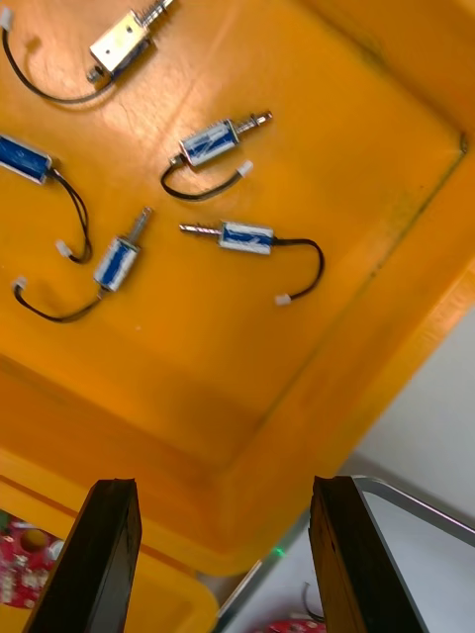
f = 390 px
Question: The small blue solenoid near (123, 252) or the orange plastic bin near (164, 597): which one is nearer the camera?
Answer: small blue solenoid

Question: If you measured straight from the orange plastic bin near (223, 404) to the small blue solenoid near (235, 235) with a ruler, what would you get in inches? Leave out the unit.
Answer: 5

